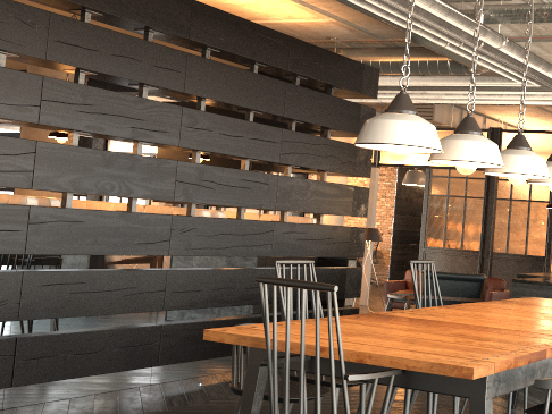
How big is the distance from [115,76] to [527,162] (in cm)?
292

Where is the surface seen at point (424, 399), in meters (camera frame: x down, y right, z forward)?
(1.40, 1.08, 6.81)

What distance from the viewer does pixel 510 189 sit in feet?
46.4

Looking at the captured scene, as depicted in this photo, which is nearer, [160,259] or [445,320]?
[445,320]

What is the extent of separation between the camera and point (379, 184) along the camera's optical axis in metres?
19.7

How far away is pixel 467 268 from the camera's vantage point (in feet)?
47.6

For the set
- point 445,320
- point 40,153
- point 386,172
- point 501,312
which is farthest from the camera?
point 386,172

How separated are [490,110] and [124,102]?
8.72 m

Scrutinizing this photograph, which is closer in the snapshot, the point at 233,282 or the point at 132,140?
the point at 132,140

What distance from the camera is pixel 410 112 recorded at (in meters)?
3.71

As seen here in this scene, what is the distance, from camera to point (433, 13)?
628cm

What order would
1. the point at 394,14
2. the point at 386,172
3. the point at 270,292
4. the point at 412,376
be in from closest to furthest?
the point at 412,376
the point at 394,14
the point at 270,292
the point at 386,172

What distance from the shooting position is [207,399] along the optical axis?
650cm

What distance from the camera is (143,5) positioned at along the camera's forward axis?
6550mm

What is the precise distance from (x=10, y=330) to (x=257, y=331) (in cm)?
259

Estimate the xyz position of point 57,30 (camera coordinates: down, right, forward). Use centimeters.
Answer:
(-107, -127, 600)

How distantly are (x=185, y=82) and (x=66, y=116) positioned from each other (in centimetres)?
110

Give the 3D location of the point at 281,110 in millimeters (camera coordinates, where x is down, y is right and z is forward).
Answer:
(-794, 62, 7882)

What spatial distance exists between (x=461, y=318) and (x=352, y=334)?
1.15 meters

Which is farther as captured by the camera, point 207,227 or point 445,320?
point 207,227

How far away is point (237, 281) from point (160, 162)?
50.7 inches

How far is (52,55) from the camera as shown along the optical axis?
236 inches

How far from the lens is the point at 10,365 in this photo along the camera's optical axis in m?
5.91
